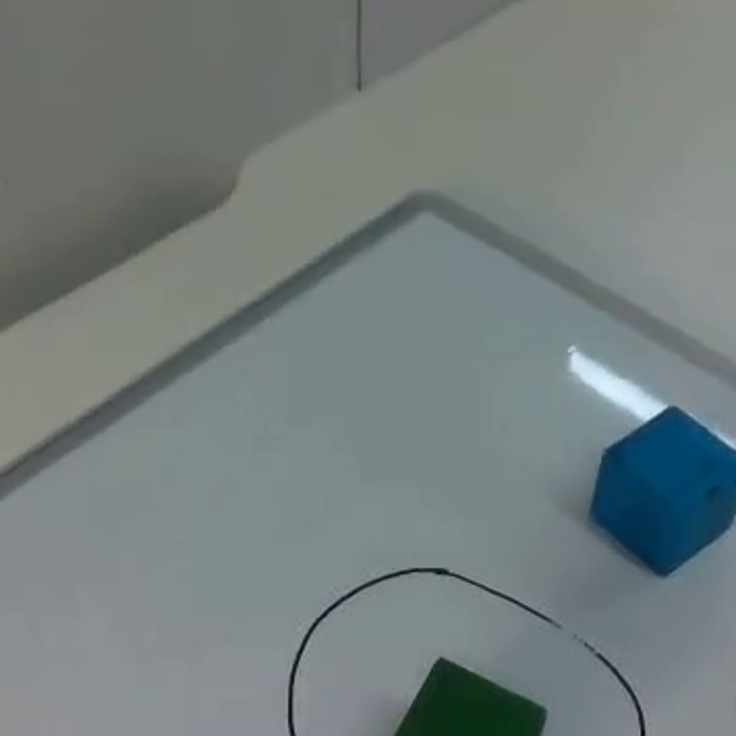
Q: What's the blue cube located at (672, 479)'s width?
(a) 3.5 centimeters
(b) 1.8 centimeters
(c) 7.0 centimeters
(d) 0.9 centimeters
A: c
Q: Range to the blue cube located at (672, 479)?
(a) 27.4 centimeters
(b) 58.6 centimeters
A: b
